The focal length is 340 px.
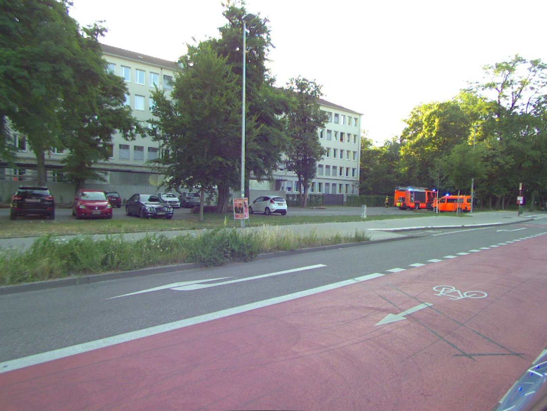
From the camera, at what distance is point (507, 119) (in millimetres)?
45682

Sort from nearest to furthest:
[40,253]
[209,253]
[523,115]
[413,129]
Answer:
1. [40,253]
2. [209,253]
3. [523,115]
4. [413,129]

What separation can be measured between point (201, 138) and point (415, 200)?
3843 cm

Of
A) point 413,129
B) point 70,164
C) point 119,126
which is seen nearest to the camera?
point 70,164

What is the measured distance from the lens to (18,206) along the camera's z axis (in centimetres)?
1579

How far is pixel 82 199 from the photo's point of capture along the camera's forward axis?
18.1 m

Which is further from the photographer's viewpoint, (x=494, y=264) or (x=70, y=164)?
(x=70, y=164)

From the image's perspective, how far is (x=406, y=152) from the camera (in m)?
76.1

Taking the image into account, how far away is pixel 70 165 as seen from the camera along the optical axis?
2820cm

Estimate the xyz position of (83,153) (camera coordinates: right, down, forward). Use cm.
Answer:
(-1659, -433, 2929)

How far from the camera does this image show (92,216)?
19.1m

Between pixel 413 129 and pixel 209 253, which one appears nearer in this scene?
pixel 209 253

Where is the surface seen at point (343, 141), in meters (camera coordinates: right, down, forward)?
(13.33, -11.76, 65.44)

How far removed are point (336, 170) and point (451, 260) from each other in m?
57.2

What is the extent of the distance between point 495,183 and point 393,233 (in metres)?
42.2

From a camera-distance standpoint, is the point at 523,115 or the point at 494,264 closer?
the point at 494,264

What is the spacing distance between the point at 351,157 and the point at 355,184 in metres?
5.43

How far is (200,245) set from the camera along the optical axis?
26.9 feet

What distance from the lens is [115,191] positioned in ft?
97.5

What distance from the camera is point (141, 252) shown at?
24.8 ft

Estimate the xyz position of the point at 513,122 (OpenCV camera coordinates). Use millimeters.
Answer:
(34644, -11490, 49598)

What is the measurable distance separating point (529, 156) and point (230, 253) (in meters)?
51.7

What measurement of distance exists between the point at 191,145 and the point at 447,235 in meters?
13.4
